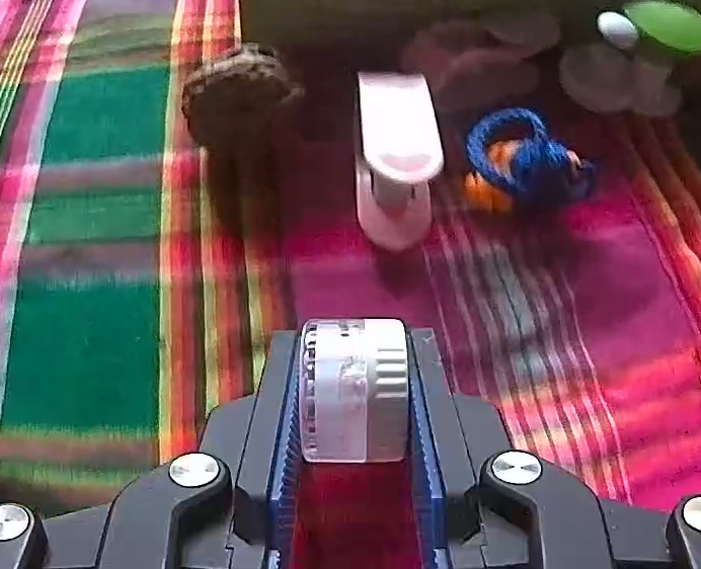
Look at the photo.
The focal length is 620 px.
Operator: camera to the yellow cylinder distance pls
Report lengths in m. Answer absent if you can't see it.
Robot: absent
Operator: Compute the depth of point (183,198) in camera coordinates. Report lengths in m.
Robot: 0.155 metres
Operator: The small white ribbed cylinder is how far from the camera? Report lengths in m. Answer absent if you can't see it.
Robot: 0.107 metres
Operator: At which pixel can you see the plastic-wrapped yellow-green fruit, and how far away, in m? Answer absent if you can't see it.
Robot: absent
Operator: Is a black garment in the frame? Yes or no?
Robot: No
